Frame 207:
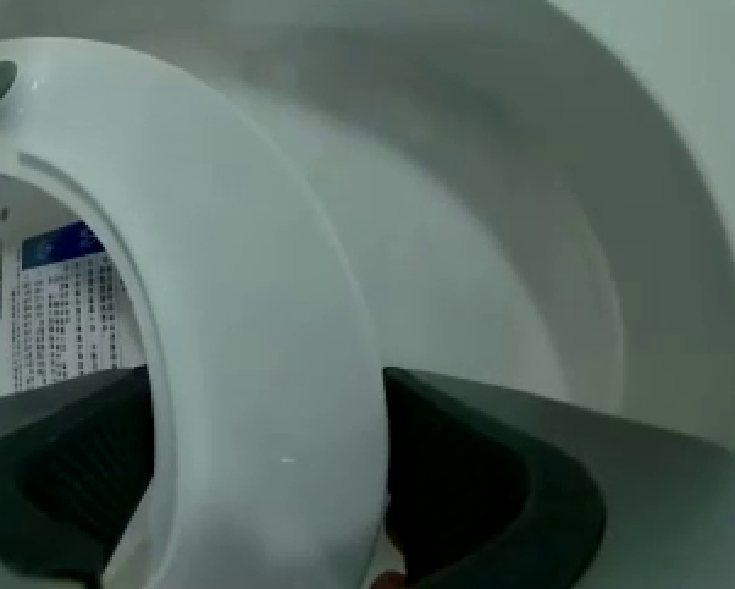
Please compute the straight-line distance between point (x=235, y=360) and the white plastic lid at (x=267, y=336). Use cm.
0.9 centimeters.
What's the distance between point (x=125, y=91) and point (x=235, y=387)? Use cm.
7.7 centimeters.
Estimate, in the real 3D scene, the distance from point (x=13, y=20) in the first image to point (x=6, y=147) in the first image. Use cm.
8.0 centimeters.
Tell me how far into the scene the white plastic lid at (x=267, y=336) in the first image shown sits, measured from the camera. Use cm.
7.7 centimeters.
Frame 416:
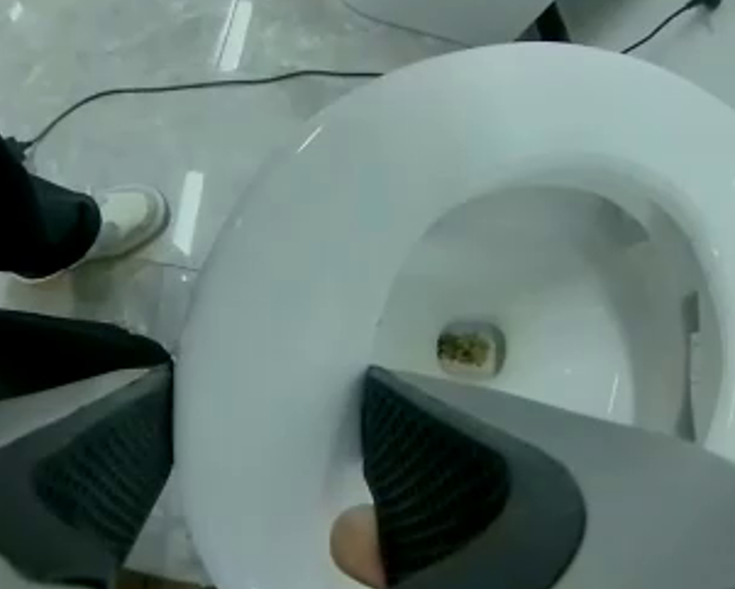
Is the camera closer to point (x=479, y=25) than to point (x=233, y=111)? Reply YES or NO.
NO.
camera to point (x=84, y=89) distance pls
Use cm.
50.2 centimeters.
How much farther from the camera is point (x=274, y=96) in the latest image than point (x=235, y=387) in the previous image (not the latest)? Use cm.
54.8 centimeters.
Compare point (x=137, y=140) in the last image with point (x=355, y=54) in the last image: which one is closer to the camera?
Point (x=137, y=140) in the last image.
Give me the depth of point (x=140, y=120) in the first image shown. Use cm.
7.0 centimeters.
